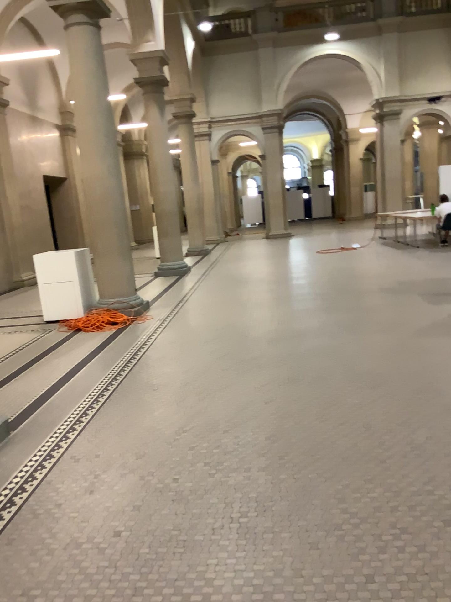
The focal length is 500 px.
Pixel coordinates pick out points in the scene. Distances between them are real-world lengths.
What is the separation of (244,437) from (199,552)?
1.04m

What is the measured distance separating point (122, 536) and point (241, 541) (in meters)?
0.56

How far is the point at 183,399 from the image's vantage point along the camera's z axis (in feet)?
12.6

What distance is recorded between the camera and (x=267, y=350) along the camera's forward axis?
4.85m

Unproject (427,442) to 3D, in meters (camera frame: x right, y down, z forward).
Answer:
(1.17, 0.85, 2.88)

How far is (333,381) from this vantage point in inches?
155

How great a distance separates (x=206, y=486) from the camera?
8.66 feet

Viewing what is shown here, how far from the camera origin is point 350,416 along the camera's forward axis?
331 centimetres

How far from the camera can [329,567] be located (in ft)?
6.57

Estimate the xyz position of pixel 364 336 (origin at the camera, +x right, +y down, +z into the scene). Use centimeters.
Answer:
(140, 42, 500)

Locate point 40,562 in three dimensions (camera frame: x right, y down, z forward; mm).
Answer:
(-810, 1173, 2188)

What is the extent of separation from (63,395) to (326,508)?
2.54 metres

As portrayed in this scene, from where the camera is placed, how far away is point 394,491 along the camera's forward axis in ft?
8.02

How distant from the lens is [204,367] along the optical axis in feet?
14.9

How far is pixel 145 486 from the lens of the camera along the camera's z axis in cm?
269

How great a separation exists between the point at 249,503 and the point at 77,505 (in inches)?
35.0

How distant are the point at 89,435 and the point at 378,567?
6.76 feet
